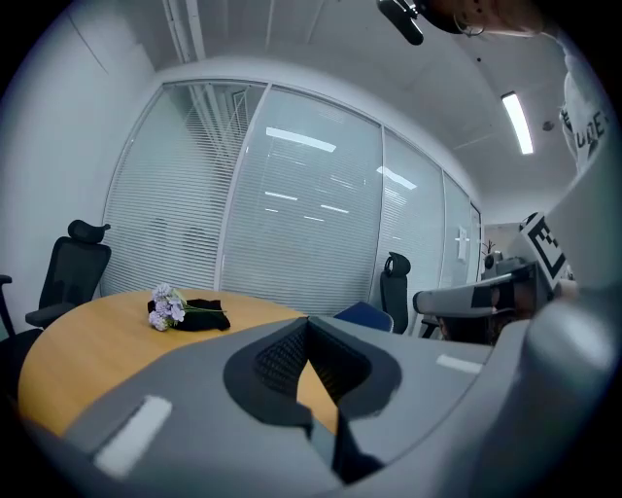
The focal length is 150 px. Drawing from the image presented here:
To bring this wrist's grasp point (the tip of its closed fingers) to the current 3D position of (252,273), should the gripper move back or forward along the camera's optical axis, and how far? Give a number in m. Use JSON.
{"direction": "forward", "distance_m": 0.752}

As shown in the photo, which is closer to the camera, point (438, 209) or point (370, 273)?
point (370, 273)

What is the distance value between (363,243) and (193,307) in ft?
3.590

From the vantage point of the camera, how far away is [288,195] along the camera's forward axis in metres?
0.924

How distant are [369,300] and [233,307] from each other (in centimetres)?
98.7

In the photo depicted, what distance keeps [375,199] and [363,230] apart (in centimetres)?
28.8

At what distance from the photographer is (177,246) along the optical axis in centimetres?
73.5

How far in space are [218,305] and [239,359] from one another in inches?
26.66

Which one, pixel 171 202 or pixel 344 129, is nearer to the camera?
pixel 171 202

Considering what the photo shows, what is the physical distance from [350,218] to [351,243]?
18.6 centimetres

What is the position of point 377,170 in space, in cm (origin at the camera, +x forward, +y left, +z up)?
(112.1, -62.8, 64.1)

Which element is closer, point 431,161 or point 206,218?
point 206,218

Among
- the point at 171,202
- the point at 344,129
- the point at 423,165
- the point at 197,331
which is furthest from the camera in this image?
the point at 423,165

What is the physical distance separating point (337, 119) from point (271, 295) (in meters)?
1.511

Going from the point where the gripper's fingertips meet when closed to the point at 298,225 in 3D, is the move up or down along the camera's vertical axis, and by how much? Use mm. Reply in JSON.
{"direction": "up", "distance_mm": 176}

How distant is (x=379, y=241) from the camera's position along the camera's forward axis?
3.621 ft

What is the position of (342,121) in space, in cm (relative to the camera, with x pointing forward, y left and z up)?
(104.4, -32.7, 108.6)

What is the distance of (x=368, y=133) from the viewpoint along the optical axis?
1.115m

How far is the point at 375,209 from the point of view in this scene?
3.621 ft

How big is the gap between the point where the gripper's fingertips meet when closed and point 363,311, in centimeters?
80.7

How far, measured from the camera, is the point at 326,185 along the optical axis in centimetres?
99.2

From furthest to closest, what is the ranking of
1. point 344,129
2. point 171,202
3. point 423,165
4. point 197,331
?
point 423,165
point 344,129
point 171,202
point 197,331

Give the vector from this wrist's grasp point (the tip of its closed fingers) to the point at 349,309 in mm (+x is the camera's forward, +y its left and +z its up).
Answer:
(753, -271, -366)

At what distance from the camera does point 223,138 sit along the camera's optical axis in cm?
80.5

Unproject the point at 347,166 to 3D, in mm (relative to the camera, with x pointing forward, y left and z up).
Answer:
(1041, -327, 604)

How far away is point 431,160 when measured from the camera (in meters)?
1.382

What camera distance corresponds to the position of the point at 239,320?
1.751 feet
